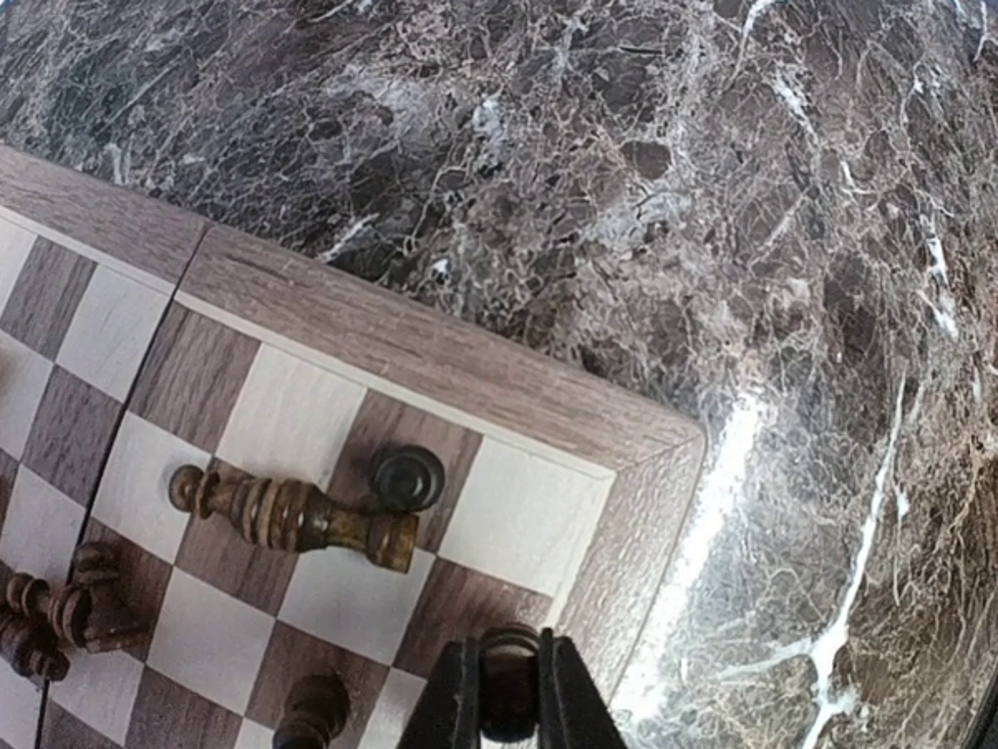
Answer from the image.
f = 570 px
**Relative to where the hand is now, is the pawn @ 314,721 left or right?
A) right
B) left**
B

